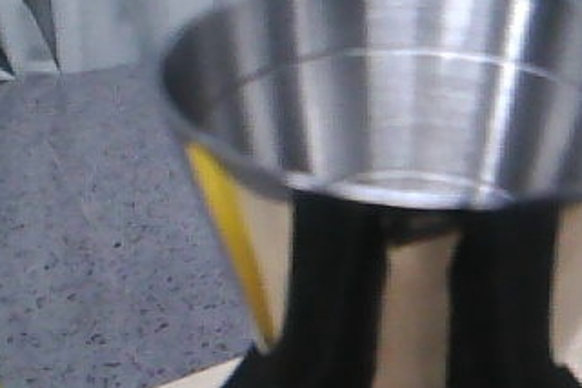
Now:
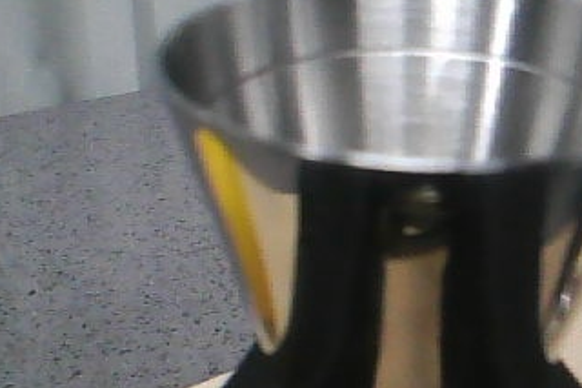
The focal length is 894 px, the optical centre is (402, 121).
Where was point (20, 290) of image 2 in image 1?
[106, 242]
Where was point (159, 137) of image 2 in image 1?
hidden
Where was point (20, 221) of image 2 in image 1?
[104, 175]
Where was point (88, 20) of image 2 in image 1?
out of view
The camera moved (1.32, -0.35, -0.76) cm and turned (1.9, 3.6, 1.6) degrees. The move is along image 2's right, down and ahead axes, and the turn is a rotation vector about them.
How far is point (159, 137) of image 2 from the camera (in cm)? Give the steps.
Match in image 1: hidden, so can't triangulate
Estimated depth ≈ 54.3 cm
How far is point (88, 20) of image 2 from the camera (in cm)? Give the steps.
Match in image 1: out of view, so can't triangulate
Estimated depth ≈ 60.2 cm
